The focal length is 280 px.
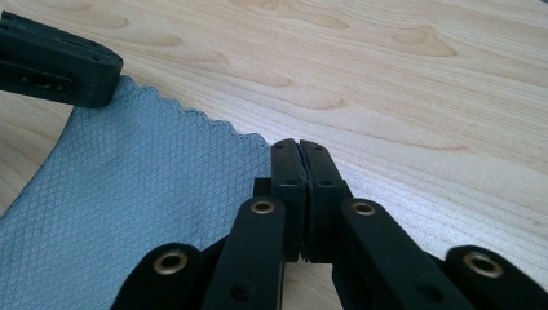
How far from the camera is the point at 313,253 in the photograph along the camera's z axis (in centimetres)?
7.9

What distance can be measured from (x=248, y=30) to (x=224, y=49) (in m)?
0.023

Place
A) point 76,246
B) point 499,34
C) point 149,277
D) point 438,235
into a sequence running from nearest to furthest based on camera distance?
point 149,277, point 76,246, point 438,235, point 499,34

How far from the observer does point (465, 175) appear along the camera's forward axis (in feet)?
0.443

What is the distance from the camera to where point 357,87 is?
0.162 metres

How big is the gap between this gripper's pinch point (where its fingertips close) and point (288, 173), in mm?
34

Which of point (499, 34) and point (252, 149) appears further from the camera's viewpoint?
point (499, 34)

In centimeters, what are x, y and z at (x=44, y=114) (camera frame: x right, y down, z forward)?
(-14.3, -2.5, 17.4)

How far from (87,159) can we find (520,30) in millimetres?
246

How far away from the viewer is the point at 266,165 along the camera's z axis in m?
0.100

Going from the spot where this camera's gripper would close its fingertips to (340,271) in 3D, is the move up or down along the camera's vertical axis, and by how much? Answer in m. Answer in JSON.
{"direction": "down", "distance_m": 0.024}

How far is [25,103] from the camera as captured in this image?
7.05 inches

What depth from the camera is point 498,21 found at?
0.575ft

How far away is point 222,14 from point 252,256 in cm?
19.1

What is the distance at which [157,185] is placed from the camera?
10.5 centimetres

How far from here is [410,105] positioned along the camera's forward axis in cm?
15.4

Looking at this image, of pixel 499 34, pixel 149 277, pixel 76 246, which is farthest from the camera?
pixel 499 34

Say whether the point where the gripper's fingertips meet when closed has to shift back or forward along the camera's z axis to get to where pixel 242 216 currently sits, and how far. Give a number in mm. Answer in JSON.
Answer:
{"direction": "back", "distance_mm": 47}

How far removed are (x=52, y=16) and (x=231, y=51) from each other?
15.2 centimetres

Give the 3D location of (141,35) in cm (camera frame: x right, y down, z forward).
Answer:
(-9.3, -8.4, 19.7)

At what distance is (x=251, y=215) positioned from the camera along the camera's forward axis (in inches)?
2.61

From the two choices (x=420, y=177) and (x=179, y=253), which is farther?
(x=420, y=177)

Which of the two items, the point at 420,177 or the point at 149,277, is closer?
the point at 149,277

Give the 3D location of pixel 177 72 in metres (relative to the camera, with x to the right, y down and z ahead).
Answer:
(-0.061, -0.052, 0.179)

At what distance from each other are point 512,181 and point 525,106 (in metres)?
0.047

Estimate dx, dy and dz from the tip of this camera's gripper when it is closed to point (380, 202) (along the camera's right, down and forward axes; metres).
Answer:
(0.042, 0.016, 0.020)

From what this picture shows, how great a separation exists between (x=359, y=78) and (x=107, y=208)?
0.473 ft
